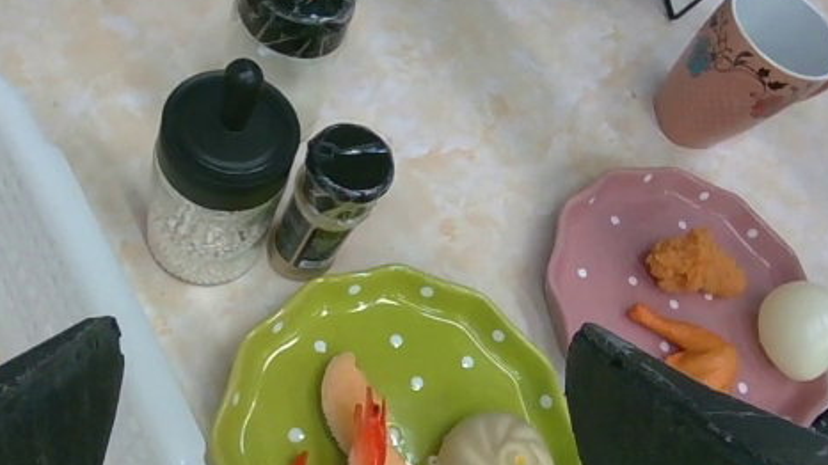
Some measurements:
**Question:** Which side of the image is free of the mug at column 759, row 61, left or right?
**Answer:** left

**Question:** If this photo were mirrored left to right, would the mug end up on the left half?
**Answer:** yes

